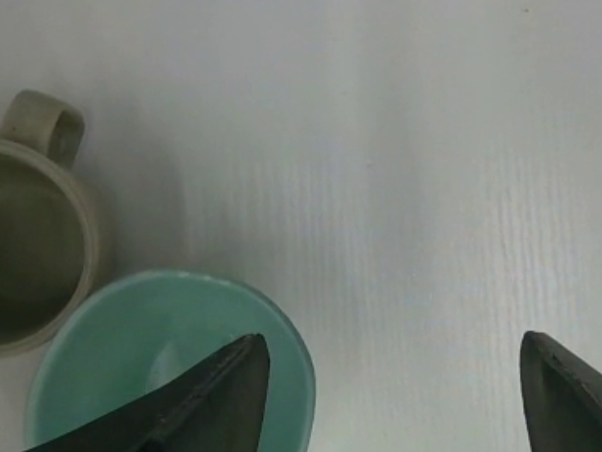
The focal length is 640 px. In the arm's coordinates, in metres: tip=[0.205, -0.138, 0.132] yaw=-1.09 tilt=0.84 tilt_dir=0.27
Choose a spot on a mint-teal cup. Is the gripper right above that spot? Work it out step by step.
Mint-teal cup: pixel (152, 325)
Going straight down, the gripper lands at: (331, 299)
Error right in the image ~ -0.067 m
Error up in the image ~ -0.005 m
Image right, in the arm's axes = (cos(yaw), sin(yaw)) = (cos(-1.09), sin(-1.09)) = (0.462, -0.887)
Image up, in the arm's axes = (-sin(yaw), cos(yaw)) = (0.887, 0.462)
Move = error right * image right + error up * image up = -0.067 * (0.462, -0.887) + (-0.005) * (0.887, 0.462) = (-0.035, 0.057) m
Goal = tip + move = (0.205, -0.138) + (-0.035, 0.057) = (0.170, -0.081) m
Distance to move = sqrt((-0.035)**2 + 0.057**2) = 0.067 m
Lined up (within 0.02 m)? 0.067 >= 0.02, so no
